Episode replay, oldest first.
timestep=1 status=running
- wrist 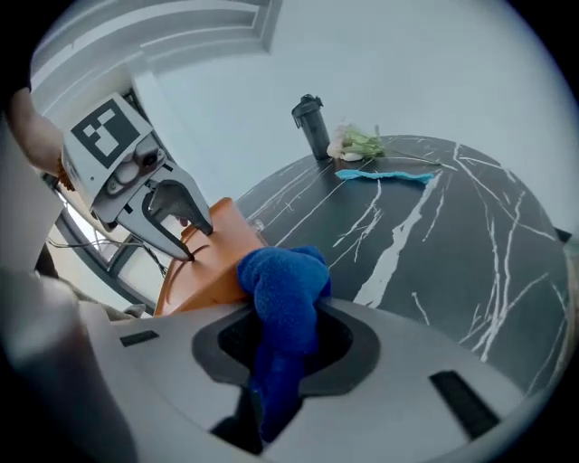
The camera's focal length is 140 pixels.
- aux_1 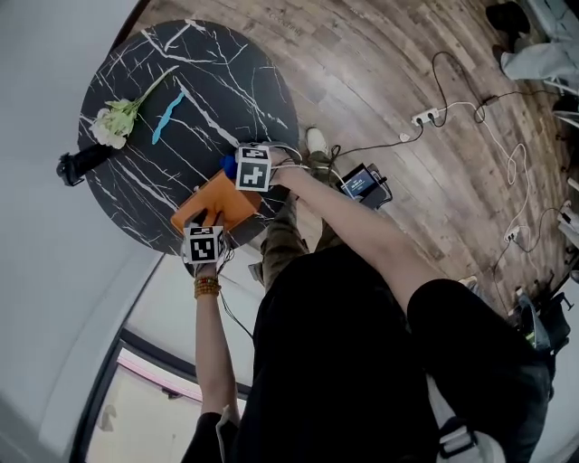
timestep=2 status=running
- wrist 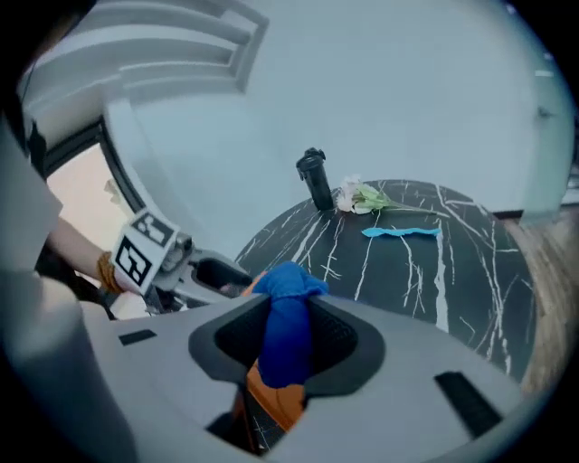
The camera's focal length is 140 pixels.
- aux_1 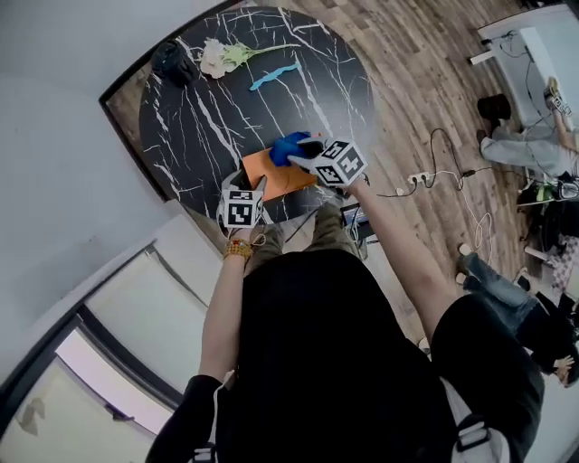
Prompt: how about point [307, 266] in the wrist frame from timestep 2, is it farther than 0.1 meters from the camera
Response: Yep.

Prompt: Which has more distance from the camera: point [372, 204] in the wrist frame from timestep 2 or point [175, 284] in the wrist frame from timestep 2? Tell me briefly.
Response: That would be point [372, 204] in the wrist frame from timestep 2.

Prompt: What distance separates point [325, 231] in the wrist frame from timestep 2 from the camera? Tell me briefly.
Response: Around 0.392 meters.

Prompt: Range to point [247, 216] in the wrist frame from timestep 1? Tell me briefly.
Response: I'd estimate 0.353 meters.

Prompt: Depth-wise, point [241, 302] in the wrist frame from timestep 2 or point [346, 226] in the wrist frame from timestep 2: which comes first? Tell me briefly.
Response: Point [241, 302] in the wrist frame from timestep 2, by the look of it.

